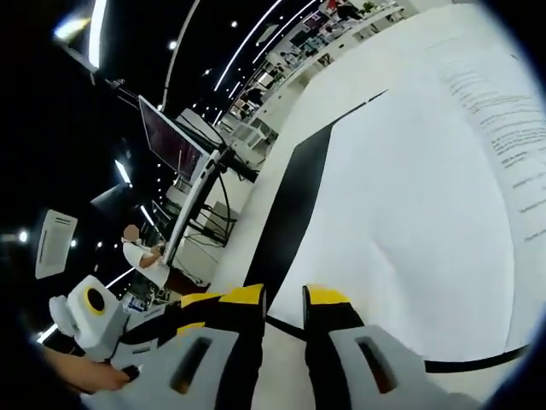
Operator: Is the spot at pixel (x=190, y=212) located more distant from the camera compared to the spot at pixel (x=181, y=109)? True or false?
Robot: false
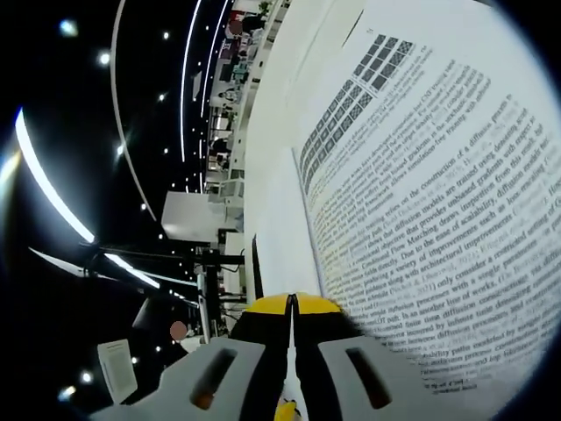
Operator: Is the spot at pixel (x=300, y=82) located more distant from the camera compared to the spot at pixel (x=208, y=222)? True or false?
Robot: false
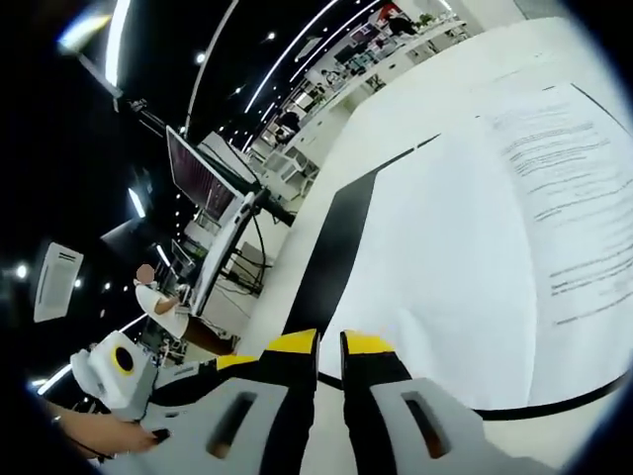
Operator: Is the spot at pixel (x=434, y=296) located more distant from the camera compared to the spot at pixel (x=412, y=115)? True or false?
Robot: false
